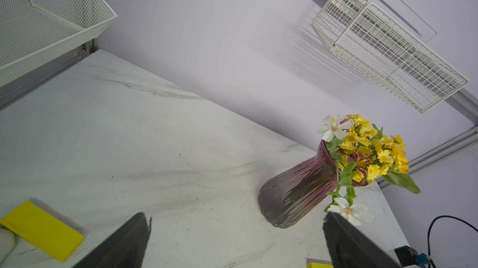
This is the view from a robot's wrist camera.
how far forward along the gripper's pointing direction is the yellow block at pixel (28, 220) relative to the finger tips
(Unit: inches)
3.7

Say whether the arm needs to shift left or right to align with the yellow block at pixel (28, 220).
left

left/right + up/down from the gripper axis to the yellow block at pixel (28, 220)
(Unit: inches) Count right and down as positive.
(-11.0, 5.1)

